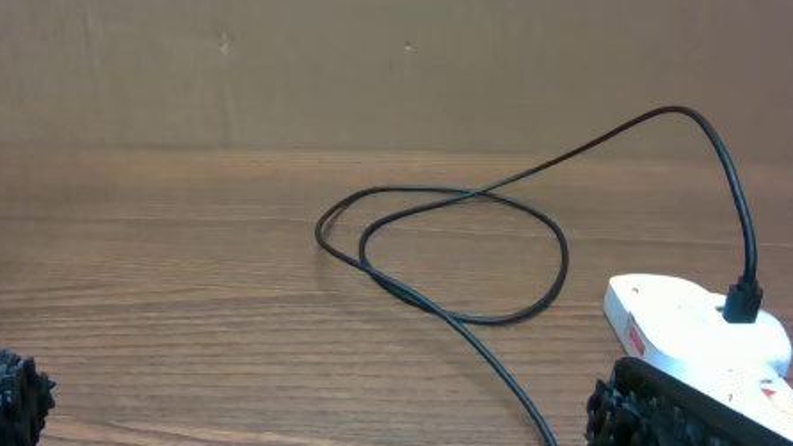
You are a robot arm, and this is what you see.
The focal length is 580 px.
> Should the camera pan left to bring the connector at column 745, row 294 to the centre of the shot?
no
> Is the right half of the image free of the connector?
no
